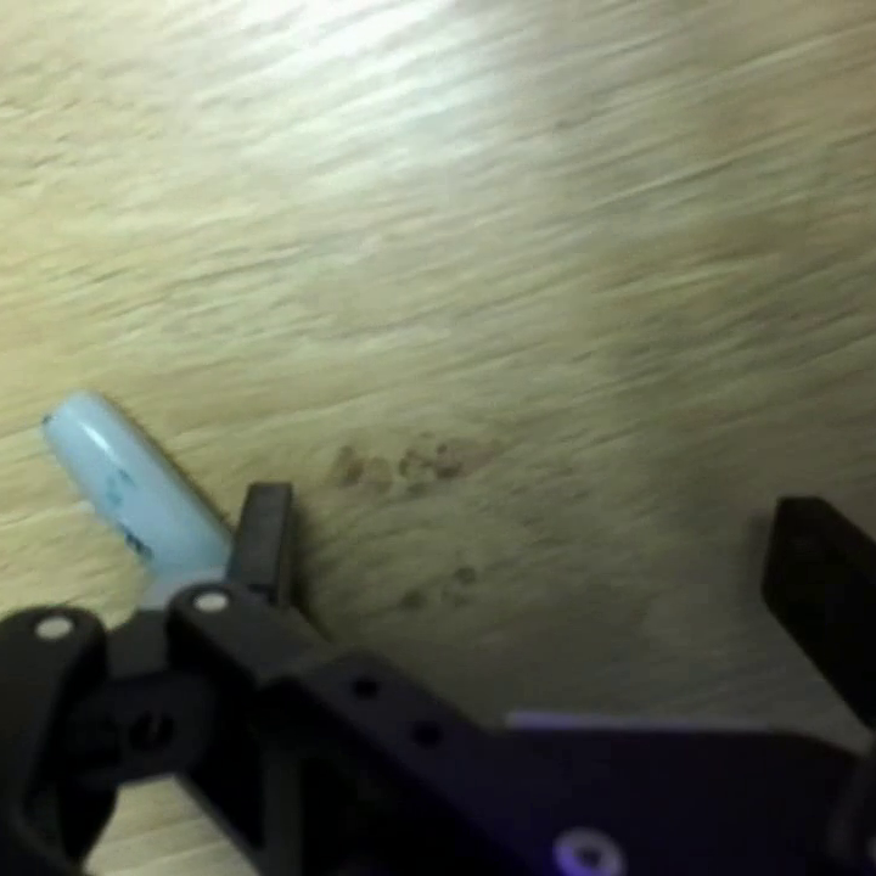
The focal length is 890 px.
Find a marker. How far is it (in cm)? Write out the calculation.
Pixel: (127, 481)
Edges: (99, 513), (177, 467)
Span in the image = sqrt((177 - 99)^2 + (513 - 467)^2) = 91 px
Real span ≈ 1.7 cm
Distance = focal length * real span / span in the image = 890 * 1.7 / 91 = 16.6 cm
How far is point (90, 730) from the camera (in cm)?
10.9
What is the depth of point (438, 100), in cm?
15.9
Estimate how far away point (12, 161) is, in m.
0.16
